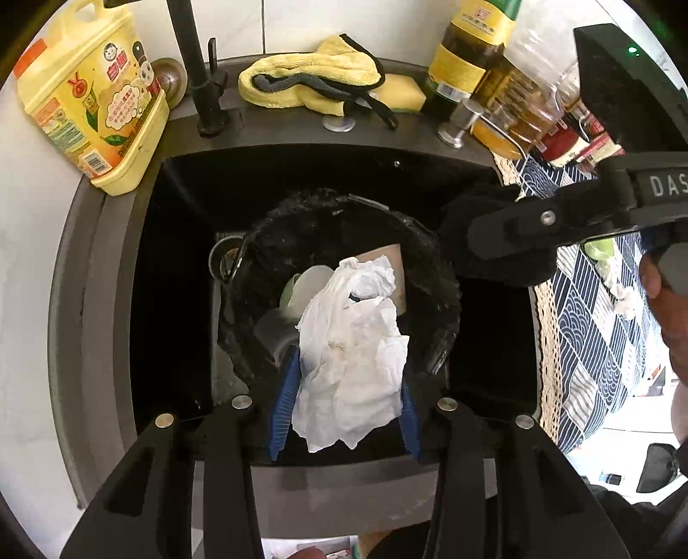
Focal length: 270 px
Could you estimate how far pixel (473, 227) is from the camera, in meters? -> 0.100
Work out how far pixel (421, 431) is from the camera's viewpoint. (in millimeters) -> 70
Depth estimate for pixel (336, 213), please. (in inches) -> 12.3
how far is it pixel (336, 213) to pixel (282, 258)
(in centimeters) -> 9.1
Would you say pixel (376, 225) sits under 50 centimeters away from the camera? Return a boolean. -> true
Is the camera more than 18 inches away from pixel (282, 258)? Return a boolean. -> false
